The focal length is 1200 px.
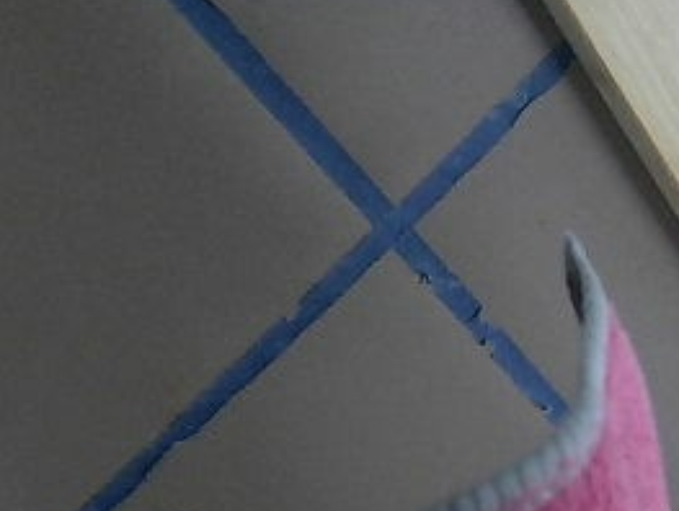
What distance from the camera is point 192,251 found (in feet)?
1.277

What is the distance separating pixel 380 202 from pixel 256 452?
96mm

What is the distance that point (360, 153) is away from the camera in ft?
1.305

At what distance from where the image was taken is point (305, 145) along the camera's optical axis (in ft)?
1.285

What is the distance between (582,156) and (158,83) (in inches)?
5.83

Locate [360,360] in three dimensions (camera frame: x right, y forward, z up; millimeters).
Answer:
(7, 418, -36)

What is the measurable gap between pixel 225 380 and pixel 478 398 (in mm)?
95

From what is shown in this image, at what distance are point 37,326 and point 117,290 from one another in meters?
0.026

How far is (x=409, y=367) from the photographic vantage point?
42.5cm

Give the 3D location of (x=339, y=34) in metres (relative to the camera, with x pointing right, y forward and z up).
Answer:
(0.001, 0.385, 0.067)

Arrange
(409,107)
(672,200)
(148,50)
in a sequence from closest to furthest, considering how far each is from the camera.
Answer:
(148,50) < (409,107) < (672,200)

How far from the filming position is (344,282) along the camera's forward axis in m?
0.408

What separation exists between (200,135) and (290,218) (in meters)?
0.039

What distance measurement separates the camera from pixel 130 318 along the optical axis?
0.389m

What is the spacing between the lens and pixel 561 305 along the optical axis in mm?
438

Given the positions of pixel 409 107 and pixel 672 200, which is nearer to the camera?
pixel 409 107

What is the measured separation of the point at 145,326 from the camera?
1.282 ft

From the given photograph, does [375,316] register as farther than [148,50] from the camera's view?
Yes

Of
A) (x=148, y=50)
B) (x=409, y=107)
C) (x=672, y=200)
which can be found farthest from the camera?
(x=672, y=200)

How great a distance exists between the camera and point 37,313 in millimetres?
379

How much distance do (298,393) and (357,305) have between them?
3.6 centimetres

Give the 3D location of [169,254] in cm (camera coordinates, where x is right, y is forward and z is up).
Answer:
(-5.2, 38.7, 0.0)

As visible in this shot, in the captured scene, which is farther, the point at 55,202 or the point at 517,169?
the point at 517,169
